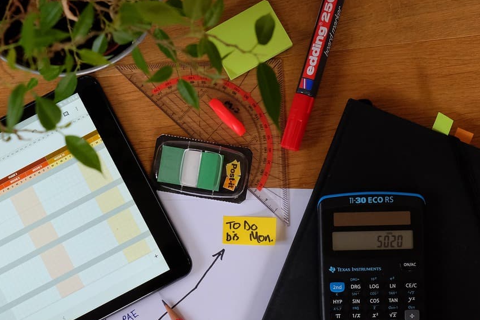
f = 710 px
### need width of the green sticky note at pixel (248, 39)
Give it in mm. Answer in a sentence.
To fit around the green sticky note at pixel (248, 39), the fingers should spread 49 mm.

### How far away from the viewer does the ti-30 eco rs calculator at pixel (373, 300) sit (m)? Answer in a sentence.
Looking through the camera, the ti-30 eco rs calculator at pixel (373, 300) is about 0.496 m away.

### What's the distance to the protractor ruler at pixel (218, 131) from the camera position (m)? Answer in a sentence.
The protractor ruler at pixel (218, 131) is at a depth of 0.532 m.

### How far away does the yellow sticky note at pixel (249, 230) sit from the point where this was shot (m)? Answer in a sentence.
Looking through the camera, the yellow sticky note at pixel (249, 230) is about 0.530 m away.

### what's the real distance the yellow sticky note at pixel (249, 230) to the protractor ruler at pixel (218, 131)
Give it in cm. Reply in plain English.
Straight-line distance, the yellow sticky note at pixel (249, 230) to the protractor ruler at pixel (218, 131): 7.8 cm.

